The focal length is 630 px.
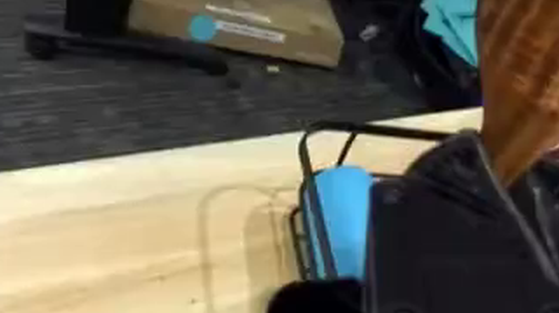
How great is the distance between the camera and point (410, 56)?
84.76 inches

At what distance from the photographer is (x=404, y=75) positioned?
82.54 inches

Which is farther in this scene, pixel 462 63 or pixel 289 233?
pixel 462 63

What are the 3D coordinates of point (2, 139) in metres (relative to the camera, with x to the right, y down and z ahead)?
(-0.601, -0.041, 1.484)

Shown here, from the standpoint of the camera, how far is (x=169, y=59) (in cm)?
178.8

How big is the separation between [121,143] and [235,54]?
1.614 ft

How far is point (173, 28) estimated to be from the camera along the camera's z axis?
180.7 cm

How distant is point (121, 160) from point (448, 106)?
1.62 metres

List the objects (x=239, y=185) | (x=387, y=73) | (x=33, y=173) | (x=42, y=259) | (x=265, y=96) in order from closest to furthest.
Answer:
(x=42, y=259) → (x=33, y=173) → (x=239, y=185) → (x=265, y=96) → (x=387, y=73)

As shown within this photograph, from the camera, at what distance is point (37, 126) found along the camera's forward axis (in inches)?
60.39

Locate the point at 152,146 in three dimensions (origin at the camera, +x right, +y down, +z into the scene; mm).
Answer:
(-303, -26, 1594)

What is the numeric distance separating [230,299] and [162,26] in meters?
1.48

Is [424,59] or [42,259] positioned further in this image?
[424,59]

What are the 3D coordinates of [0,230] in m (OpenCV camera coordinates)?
(-0.166, 0.043, 0.413)

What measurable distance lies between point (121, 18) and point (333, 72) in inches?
26.95

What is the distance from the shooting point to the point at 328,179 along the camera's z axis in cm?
42.1

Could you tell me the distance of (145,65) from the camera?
176.7cm

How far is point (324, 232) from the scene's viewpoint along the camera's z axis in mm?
393

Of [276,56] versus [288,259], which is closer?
[288,259]

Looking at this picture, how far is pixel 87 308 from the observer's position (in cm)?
39.8

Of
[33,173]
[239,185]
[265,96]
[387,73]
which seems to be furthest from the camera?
[387,73]

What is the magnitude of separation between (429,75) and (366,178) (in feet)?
5.64

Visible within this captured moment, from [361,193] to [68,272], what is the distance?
7.23 inches
